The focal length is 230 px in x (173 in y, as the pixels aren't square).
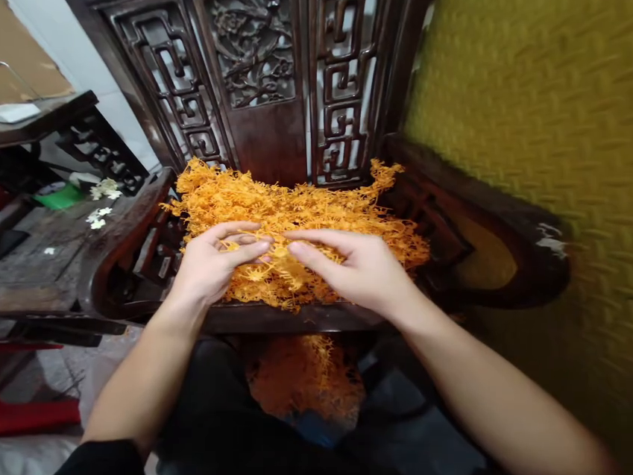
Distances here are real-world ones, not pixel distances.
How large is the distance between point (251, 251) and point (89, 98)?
566mm

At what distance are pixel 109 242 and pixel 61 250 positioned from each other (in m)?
0.21

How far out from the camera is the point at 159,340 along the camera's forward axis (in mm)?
208

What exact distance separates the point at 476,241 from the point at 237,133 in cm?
59.3

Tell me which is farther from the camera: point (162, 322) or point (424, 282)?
point (424, 282)

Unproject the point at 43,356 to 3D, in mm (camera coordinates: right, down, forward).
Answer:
(-1058, 627, 655)

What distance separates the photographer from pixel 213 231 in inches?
10.04

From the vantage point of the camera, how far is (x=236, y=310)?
50.4 centimetres

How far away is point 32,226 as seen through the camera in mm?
450

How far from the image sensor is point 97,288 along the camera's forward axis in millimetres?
277

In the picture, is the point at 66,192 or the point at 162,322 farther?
the point at 66,192

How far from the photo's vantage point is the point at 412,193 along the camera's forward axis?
57.9 cm

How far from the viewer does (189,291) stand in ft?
0.71

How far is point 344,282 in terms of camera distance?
0.705ft

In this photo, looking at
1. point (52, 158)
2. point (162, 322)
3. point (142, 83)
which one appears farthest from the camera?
point (52, 158)

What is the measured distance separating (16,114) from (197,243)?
0.43 meters

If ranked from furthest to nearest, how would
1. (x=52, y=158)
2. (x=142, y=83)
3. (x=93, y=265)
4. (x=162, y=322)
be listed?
(x=52, y=158) > (x=142, y=83) > (x=93, y=265) > (x=162, y=322)

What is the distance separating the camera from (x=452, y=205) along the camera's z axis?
472mm

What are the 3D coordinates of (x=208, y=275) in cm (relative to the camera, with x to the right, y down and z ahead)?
(-11.1, 5.3, 22.3)

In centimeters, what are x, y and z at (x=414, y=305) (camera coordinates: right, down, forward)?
(7.8, 7.7, 22.5)

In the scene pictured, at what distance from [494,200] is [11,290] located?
868 mm

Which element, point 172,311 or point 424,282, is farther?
point 424,282

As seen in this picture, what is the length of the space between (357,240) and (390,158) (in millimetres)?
497
